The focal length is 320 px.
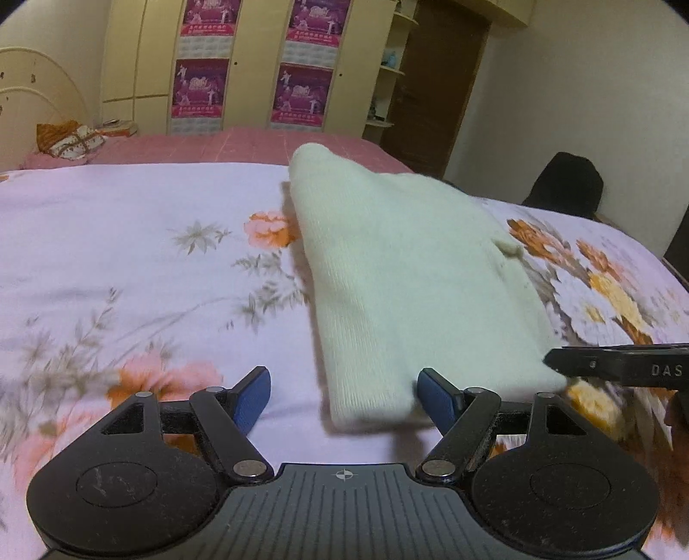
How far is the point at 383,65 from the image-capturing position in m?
2.264

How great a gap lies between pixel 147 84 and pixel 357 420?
2.517m

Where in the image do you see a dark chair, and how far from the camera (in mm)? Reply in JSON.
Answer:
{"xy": [564, 181], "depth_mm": 1908}

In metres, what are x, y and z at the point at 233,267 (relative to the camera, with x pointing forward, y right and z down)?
(0.228, -0.081, -0.027)

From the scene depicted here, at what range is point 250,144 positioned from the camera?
1462 millimetres

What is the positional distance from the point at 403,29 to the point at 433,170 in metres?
1.674

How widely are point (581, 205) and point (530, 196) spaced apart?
0.488 metres

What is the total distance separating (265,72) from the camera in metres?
1.804

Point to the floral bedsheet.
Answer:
(129, 259)

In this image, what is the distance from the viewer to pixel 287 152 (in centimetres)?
146.0

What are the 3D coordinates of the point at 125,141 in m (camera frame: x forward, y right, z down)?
(1.465, -1.334, -0.999)

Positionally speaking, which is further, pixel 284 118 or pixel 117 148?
pixel 284 118

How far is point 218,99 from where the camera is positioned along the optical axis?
183.7 cm

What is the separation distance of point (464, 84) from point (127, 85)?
3.156m

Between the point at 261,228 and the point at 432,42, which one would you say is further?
the point at 432,42

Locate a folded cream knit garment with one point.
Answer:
[401,267]

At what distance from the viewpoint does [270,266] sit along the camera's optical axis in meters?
0.237

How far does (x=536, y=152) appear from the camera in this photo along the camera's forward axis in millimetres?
2290

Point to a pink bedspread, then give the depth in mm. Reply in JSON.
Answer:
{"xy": [215, 147], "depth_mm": 1405}

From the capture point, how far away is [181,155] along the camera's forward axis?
1353 millimetres

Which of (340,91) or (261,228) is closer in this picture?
(261,228)

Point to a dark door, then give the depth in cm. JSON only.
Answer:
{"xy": [435, 86], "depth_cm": 265.9}

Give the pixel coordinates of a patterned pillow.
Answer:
[69, 138]
